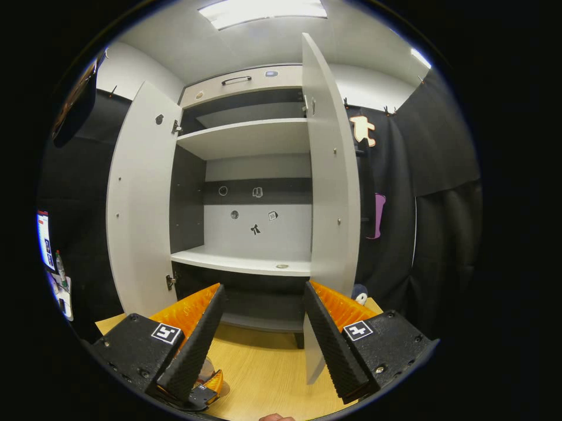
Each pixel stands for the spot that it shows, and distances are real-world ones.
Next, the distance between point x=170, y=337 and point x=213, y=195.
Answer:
It comes to 78.0 centimetres.
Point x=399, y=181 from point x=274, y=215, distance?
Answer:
That's roughly 77.7 centimetres.
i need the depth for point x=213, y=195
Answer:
77.0 centimetres from the camera.
